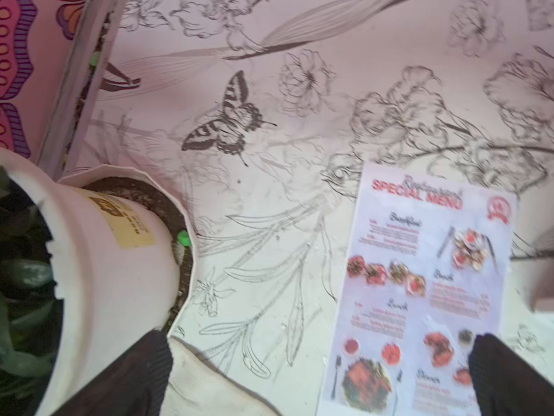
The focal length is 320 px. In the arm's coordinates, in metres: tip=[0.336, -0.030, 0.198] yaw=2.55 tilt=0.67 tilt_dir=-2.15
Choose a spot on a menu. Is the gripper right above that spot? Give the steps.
Menu: at (432, 227)
Going straight down, the gripper lands at: (325, 278)
Offset right in the picture ≈ 0.096 m
Offset up in the picture ≈ 0.042 m
Picture right, in the arm's axes = (cos(yaw), sin(yaw)) = (cos(2.55), sin(2.55)) = (-0.830, 0.558)
Picture up, in the arm's axes = (-sin(yaw), cos(yaw)) = (-0.558, -0.830)
Move = offset right · picture right + offset up · picture up = 0.096 · (-0.830, 0.558) + 0.042 · (-0.558, -0.830) = (-0.103, 0.019) m
Goal = tip + move = (0.336, -0.030) + (-0.103, 0.019) = (0.233, -0.011) m
Length of the move = √((-0.103)² + 0.019²) = 0.105 m
Lined up (within 0.02 m)? 0.105 ≥ 0.02, so no
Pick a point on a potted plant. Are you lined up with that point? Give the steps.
Potted plant: at (32, 270)
Going straight down, the gripper lands at: (325, 278)
Offset right in the picture ≈ -0.138 m
Offset up in the picture ≈ 0.018 m
Picture right, in the arm's axes = (cos(yaw), sin(yaw)) = (cos(2.55), sin(2.55)) = (-0.830, 0.558)
Picture up, in the arm's axes = (-sin(yaw), cos(yaw)) = (-0.558, -0.830)
Move = offset right · picture right + offset up · picture up = -0.138 · (-0.830, 0.558) + 0.018 · (-0.558, -0.830) = (0.104, -0.092) m
Goal = tip + move = (0.336, -0.030) + (0.104, -0.092) = (0.440, -0.122) m
Length of the move = √(0.104² + (-0.092)²) = 0.139 m
Lined up (within 0.02 m)? 0.139 ≥ 0.02, so no
